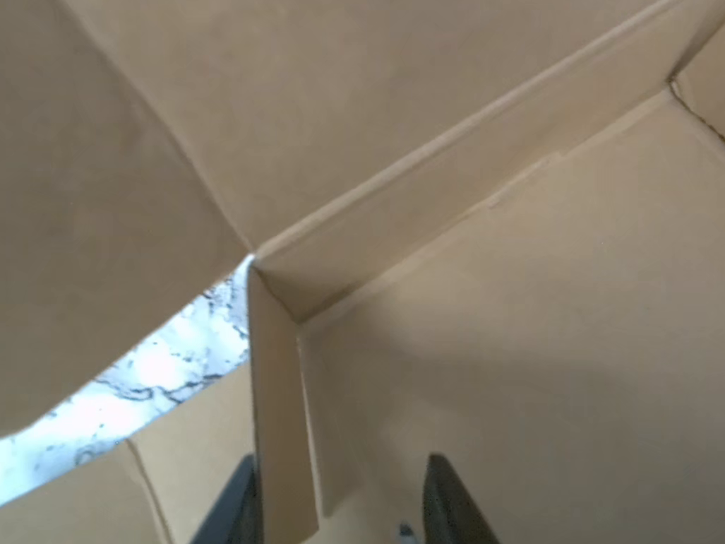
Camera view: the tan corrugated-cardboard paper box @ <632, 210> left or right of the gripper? Right
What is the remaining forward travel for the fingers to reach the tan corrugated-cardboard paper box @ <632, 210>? 3.0 inches
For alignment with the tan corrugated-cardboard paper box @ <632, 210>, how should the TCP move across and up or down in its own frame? 3.5 inches right, 0.9 inches up
